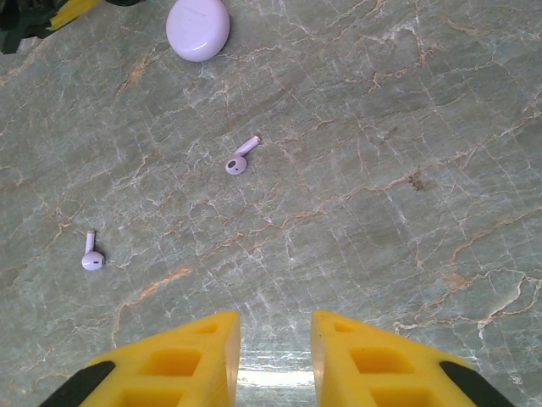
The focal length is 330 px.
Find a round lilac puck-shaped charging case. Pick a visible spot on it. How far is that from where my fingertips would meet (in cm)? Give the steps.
Where the fingertips would meet: at (275, 325), depth ~ 9.3 cm
Round lilac puck-shaped charging case: at (198, 27), depth ~ 23.6 cm
Forward = object depth - fingertip depth = 23.6 - 9.3 = 14.3 cm
Right of the fingertips ~ -5.5 cm
Down from the fingertips ~ -15.9 cm
Straight-line distance = sqrt(forward**2 + right**2 + down**2) = sqrt(14.3**2 + (-5.5)**2 + (-15.9)**2) = 22.1 cm
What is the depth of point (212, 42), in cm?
23.7
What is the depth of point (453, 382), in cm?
5.7
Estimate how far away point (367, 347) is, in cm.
7.0
